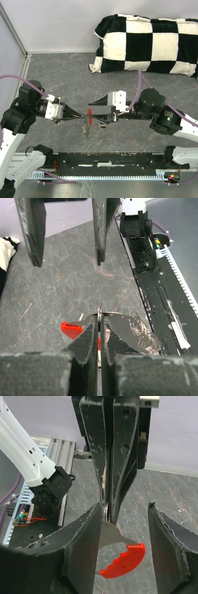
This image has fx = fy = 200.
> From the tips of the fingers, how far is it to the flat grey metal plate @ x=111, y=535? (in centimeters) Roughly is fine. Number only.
7
